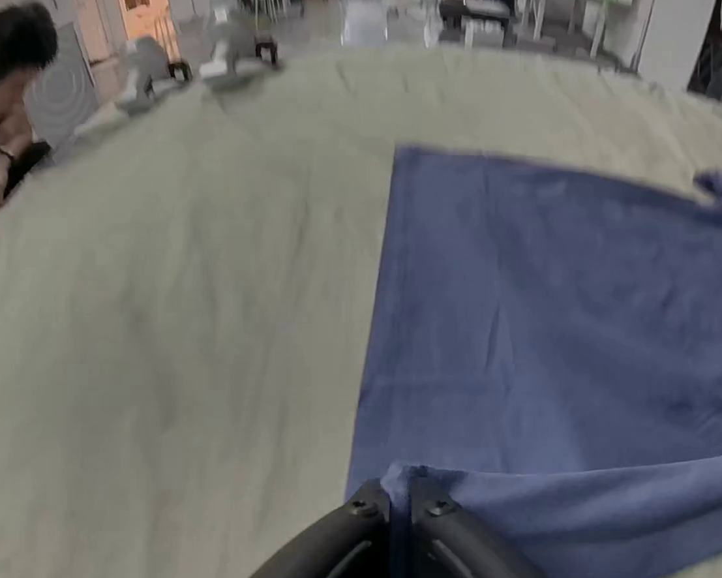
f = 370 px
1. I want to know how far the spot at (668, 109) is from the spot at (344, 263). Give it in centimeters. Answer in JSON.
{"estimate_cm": 90.2}
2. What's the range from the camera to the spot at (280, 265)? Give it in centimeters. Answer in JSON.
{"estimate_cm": 30.6}
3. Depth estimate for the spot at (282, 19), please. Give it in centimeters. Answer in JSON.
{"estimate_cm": 404.9}
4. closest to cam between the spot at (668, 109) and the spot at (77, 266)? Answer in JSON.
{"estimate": "spot at (77, 266)"}
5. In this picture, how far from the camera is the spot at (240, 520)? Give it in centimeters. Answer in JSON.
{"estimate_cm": 17.8}
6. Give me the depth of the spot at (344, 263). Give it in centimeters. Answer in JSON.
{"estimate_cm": 30.2}
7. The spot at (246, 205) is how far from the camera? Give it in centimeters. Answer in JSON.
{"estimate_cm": 36.8}
